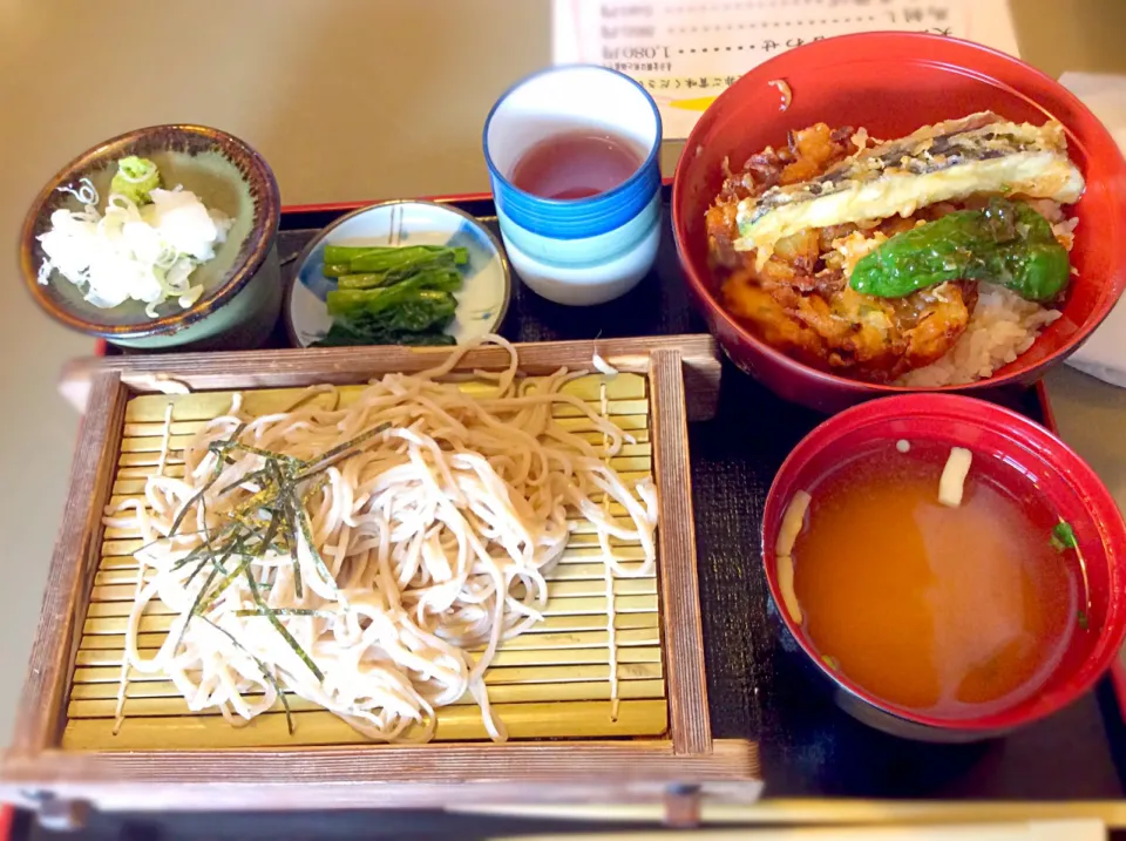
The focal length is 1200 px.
If I'm looking through this camera, how far away is the small white dish?
A) 522 millimeters B) 267 millimeters
-> A) 522 millimeters
If I'm looking through this camera, how far away is the ceramic teacup?
A) 923 millimeters B) 449 millimeters
-> B) 449 millimeters
If I'm looking through this camera, how far away is the bamboo slat mat?
A) 413 millimeters B) 243 millimeters
-> A) 413 millimeters
If I'm looking through this camera, how far away is the soba noodle?
A) 431 millimeters B) 197 millimeters
-> A) 431 millimeters
If I'm looking through this camera, how far away is the brown ceramic bowl at pixel (x=222, y=276)?
A) 1735 millimeters B) 467 millimeters C) 900 millimeters D) 243 millimeters
-> B) 467 millimeters
If I'm looking through this camera, how far away is the spot at (x=1087, y=381)?
A) 141 millimeters B) 262 millimeters C) 488 millimeters
-> C) 488 millimeters
